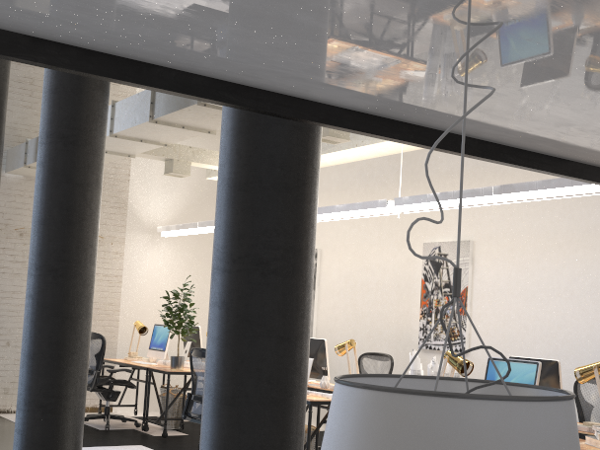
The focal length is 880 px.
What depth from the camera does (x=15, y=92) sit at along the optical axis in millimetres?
11211

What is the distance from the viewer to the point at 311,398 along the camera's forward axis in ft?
24.6

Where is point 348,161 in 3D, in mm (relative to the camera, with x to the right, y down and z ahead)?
(520, -676, 9328)

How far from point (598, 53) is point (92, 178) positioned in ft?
16.4

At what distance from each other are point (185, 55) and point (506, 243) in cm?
637

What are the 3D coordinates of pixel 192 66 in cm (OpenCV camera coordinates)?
(-38, -56, 314)

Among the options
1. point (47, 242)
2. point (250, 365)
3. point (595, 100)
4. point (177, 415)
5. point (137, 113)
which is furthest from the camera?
point (177, 415)

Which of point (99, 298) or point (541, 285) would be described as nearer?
point (541, 285)

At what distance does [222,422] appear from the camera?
4.22 m

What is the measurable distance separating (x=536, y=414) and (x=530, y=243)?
777 centimetres

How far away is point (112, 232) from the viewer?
466 inches

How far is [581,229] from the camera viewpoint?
8.09 meters

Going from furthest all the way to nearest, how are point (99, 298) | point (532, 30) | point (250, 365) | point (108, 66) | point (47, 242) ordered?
point (99, 298)
point (47, 242)
point (250, 365)
point (108, 66)
point (532, 30)

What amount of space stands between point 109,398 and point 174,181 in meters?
3.48

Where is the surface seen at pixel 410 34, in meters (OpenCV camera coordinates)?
(0.33, -0.57, 2.65)

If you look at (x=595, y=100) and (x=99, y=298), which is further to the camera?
(x=99, y=298)

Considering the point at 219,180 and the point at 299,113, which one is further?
the point at 219,180

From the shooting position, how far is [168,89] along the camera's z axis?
125 inches

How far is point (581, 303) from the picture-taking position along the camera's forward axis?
799 cm

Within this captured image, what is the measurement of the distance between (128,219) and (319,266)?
2.71 meters

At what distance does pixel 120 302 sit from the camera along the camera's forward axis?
1184 centimetres

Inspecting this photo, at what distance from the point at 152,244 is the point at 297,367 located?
811 cm

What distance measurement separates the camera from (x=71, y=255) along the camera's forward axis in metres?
6.87
